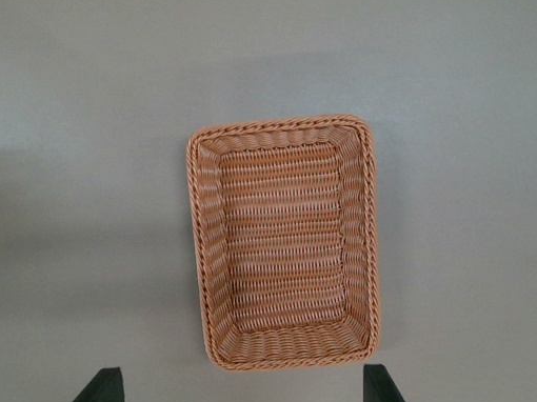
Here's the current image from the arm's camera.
Q1. How far should the hand move laterally to line up with the basket seen at [370, 234]? A rough figure will do. Use a full sentence.
A1. The arm's lateral step to align the jaws with the basket seen at [370, 234] is 144 mm to the right.

Q2. Camera-to-basket seen at [370, 234] range? A rough figure will do. Tell me briefly.
A2. The depth of the basket seen at [370, 234] is 533 mm.

Q3. vertical gripper-frame offset to the basket seen at [370, 234]? A rough figure will do. Use a full sentence.
A3. Seen from the wrist camera, the basket seen at [370, 234] sits off the gripper axis vertically, at 4 mm up.

